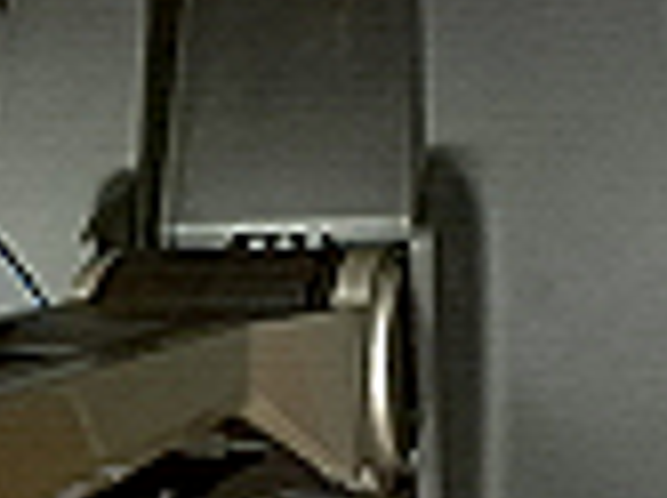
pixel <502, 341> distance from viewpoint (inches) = 15.0
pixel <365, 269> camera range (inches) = 13.2
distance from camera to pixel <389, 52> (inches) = 17.9
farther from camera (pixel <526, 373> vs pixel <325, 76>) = pixel <325, 76>
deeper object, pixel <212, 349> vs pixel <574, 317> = pixel <574, 317>
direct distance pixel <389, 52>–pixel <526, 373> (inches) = 8.3
